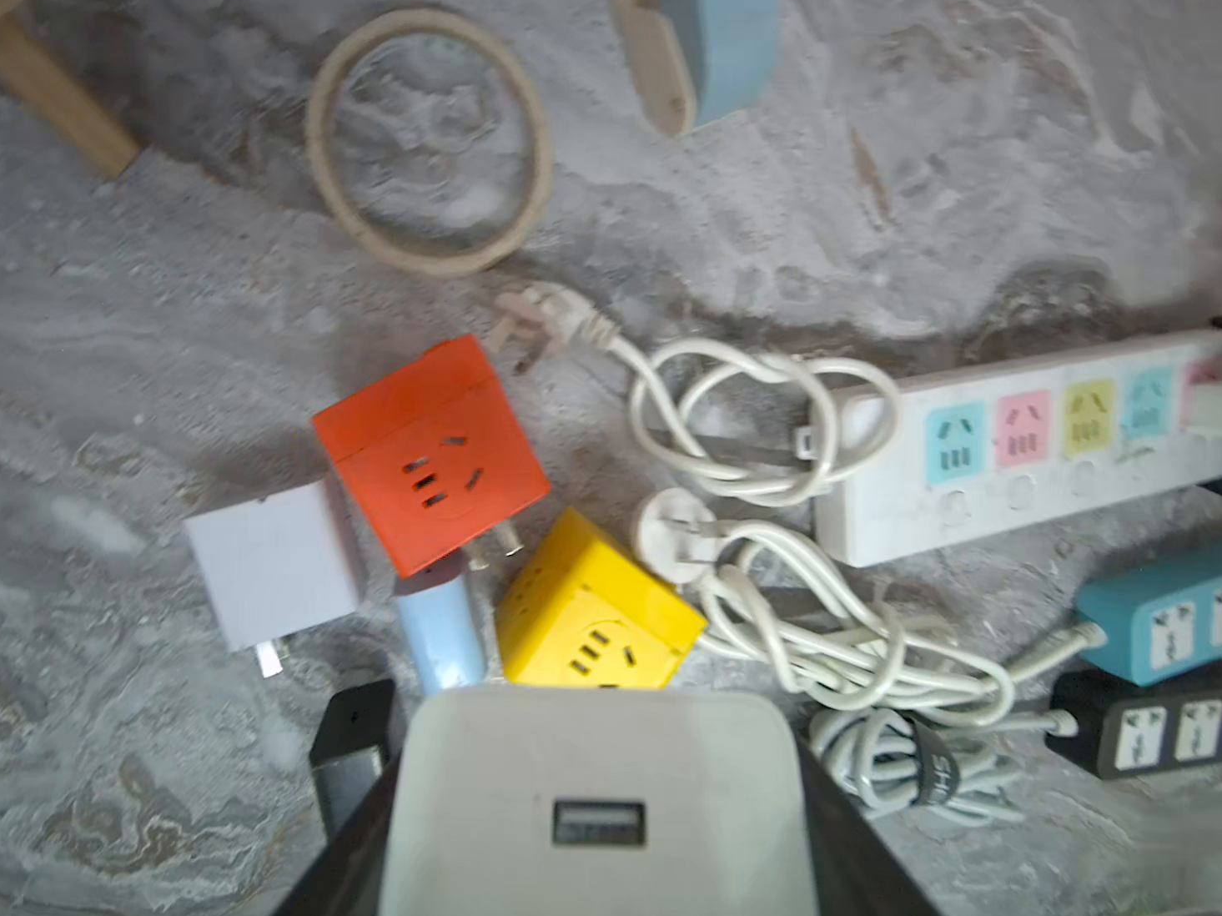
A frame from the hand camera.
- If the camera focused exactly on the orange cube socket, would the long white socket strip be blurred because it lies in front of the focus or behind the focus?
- Behind the focus
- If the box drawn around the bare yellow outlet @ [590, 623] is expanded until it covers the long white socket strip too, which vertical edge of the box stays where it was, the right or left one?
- Left
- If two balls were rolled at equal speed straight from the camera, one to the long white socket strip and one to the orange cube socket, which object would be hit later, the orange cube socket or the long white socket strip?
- The long white socket strip
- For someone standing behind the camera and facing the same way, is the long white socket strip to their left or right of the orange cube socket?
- Right
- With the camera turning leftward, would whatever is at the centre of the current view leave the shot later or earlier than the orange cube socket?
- Earlier
